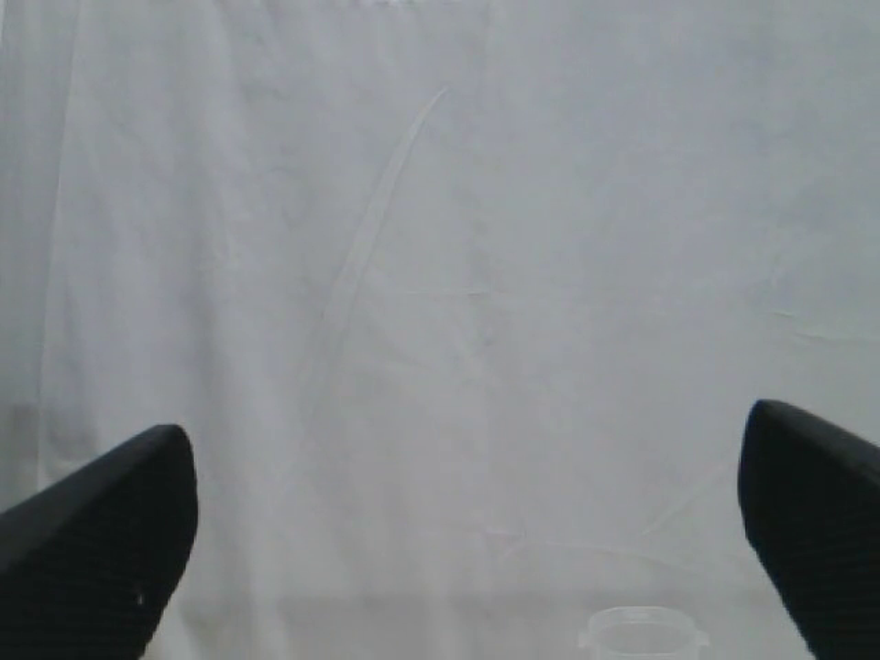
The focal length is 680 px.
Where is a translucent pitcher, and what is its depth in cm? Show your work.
Location: (622, 633)
Opposite edges: (583, 633), (703, 633)
Apparent span = 703 - 583 = 120 px
Physical span ~ 8.8 cm
Distance from the camera = focal length * physical span / apparent span = 680 * 8.8 / 120 = 49.9 cm
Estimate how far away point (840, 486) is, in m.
0.092
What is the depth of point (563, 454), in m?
0.714
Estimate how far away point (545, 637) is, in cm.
71.8
